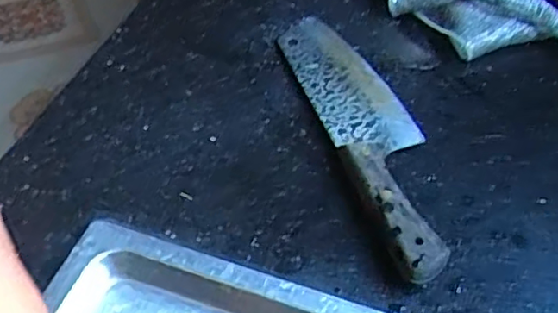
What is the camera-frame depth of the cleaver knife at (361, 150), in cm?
51.0
